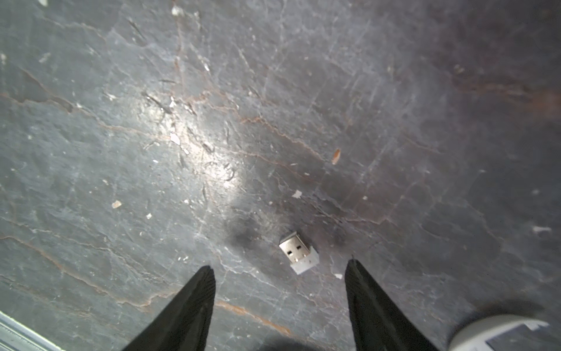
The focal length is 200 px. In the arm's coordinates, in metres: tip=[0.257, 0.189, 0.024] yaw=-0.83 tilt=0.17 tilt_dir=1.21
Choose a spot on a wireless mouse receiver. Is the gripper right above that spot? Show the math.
Wireless mouse receiver: pixel (298, 254)
Spot straight below the gripper: (279, 257)
Offset right in the image ≈ 0.010 m
Offset up in the image ≈ 0.004 m
Image right, in the arm's axes = (cos(yaw), sin(yaw)) = (cos(-0.83), sin(-0.83)) = (0.675, -0.738)
Image up, in the arm's axes = (-sin(yaw), cos(yaw)) = (0.738, 0.675)
Move = offset right × image right + offset up × image up = 0.010 × (0.675, -0.738) + 0.004 × (0.738, 0.675) = (0.010, -0.005) m
Goal = tip + move = (0.257, 0.189) + (0.010, -0.005) = (0.267, 0.184) m
Length of the move = √(0.010² + (-0.005)²) = 0.011 m
Lined up (within 0.02 m)? 0.011 < 0.02, so yes
